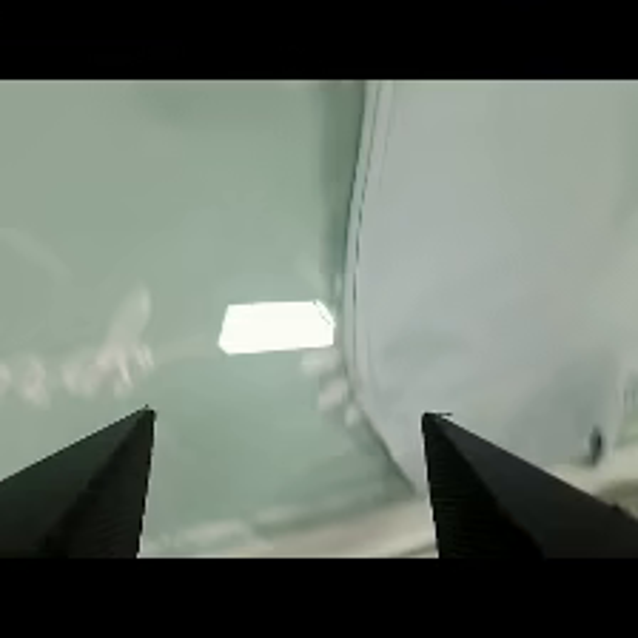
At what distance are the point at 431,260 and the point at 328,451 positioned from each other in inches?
4.01

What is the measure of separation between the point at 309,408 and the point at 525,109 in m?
0.150

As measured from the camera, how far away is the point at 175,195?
22.3 centimetres

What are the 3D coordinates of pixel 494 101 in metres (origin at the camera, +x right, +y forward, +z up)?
(0.073, 0.255, 0.086)

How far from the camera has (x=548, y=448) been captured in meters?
0.401

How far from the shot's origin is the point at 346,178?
0.245 m

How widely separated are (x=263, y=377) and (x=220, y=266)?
57 millimetres

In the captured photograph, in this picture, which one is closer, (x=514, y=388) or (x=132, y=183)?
(x=132, y=183)

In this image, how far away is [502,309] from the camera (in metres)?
0.317

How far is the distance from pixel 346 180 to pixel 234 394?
96mm

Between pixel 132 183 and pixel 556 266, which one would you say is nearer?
pixel 132 183

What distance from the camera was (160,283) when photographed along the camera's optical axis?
0.237 meters

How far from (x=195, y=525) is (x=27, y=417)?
10.0 centimetres

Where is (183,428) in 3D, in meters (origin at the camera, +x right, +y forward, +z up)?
(-0.046, 0.276, -0.040)

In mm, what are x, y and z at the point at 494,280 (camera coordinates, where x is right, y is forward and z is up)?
(87, 304, 22)

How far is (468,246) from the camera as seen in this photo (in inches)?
11.30

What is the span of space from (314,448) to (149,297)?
0.383 ft

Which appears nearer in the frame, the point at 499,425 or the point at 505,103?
the point at 505,103

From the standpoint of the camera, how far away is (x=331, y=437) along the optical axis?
314 mm

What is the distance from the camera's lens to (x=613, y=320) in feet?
1.180

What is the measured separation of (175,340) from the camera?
0.252 metres
